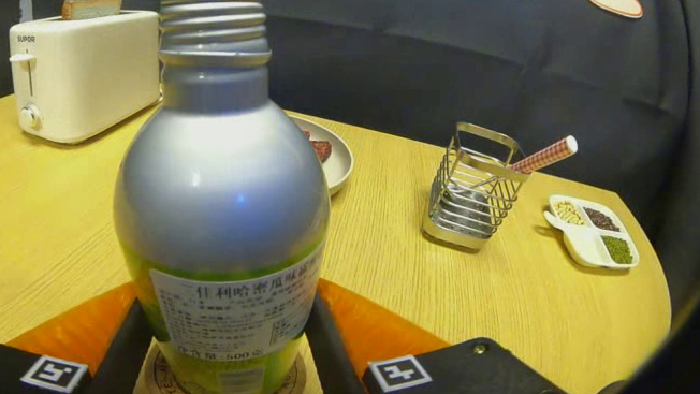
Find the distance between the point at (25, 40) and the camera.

236 mm

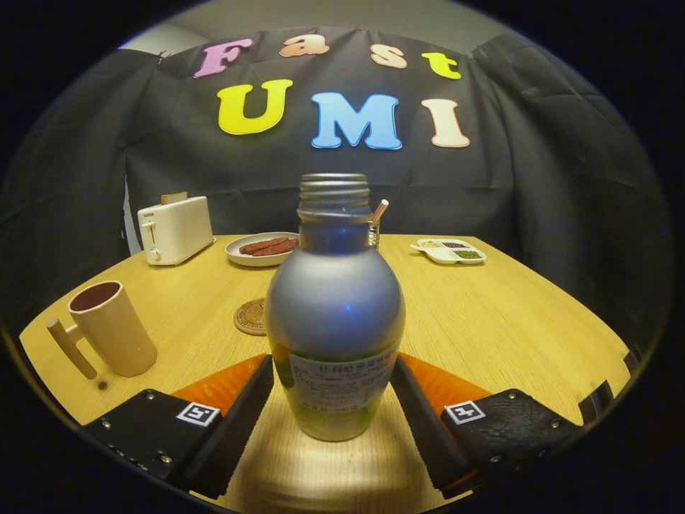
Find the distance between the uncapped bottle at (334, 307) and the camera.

83 mm

